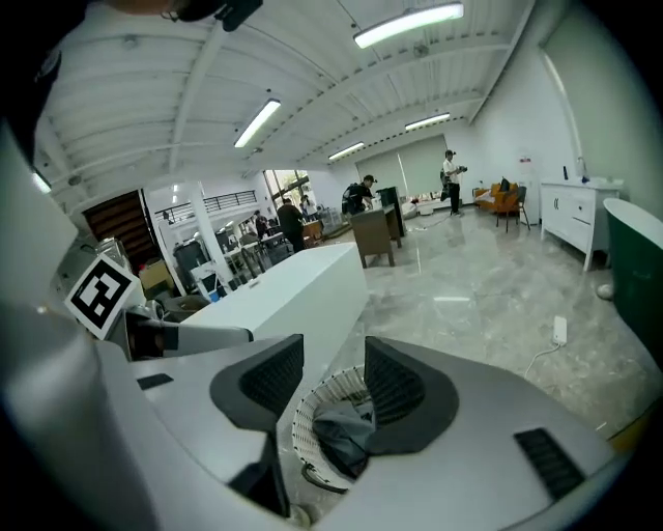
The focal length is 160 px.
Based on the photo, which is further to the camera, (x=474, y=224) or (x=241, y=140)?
(x=474, y=224)

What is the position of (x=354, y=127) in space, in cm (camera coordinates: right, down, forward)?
(59.2, -344.7, 333.5)

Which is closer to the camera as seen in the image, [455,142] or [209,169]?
[209,169]

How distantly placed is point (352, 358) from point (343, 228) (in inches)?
212.64

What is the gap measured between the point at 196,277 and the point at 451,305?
11.135 ft

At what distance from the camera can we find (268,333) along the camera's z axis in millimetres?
601

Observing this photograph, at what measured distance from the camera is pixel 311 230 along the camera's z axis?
190.92 inches

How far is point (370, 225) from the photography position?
75.20 inches

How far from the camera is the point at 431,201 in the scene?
15.005 feet

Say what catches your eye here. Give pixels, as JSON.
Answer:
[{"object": "white cabinet", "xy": [579, 208]}]

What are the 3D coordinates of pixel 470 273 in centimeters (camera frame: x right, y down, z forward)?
(136.6, 13.2, 124.5)

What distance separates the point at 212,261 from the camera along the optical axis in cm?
241.1

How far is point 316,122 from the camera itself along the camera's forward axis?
2.789 metres

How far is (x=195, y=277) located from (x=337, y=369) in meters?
2.690

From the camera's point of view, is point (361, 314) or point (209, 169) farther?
point (209, 169)

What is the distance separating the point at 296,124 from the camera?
2395mm

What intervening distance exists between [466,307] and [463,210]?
4.537m

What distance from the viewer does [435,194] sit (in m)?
4.523
